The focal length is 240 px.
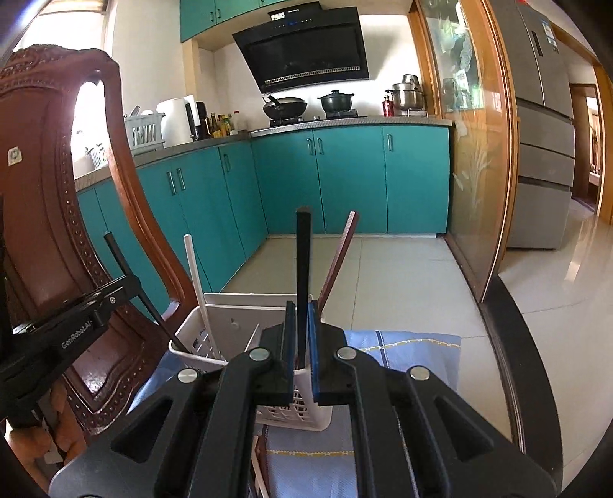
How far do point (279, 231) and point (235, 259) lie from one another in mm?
489

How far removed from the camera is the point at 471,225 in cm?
99.9

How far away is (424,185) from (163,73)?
6.594 ft

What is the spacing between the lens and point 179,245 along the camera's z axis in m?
0.903

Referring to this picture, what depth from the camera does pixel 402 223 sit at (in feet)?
4.809

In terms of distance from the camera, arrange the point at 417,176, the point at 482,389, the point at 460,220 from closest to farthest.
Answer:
the point at 482,389 < the point at 460,220 < the point at 417,176

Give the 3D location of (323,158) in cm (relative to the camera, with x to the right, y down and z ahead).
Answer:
(12.7, -56.1, 139.6)

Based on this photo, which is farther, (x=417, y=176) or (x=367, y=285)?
(x=417, y=176)

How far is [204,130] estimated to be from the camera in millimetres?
1107

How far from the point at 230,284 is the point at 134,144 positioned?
907mm

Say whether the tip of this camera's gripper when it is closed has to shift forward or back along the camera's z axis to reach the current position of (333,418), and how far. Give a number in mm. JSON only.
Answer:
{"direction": "forward", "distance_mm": 112}

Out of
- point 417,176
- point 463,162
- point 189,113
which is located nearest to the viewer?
point 189,113

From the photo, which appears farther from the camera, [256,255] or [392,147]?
[256,255]

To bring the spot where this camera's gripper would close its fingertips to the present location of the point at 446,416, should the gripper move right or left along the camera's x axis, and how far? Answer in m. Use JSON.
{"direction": "right", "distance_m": 0.042}

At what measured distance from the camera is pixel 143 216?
300 mm

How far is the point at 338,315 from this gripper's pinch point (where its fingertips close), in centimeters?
92.9

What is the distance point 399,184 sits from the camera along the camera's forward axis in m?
1.348

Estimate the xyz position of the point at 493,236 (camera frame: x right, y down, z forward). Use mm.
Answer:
(795, -51, 749)

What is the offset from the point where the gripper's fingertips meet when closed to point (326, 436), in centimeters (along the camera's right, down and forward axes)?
(2.8, 19.3, 9.0)

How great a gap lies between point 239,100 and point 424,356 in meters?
2.245

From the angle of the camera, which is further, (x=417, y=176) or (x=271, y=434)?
(x=417, y=176)

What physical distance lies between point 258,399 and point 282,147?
1532mm

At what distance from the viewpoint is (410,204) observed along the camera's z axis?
4.569 ft

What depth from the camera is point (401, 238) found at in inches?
59.66

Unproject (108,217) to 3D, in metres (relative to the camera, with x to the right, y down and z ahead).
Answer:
(-0.624, -0.101, 0.557)

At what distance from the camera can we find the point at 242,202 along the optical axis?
4.573 ft

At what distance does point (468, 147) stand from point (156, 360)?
1.447 meters
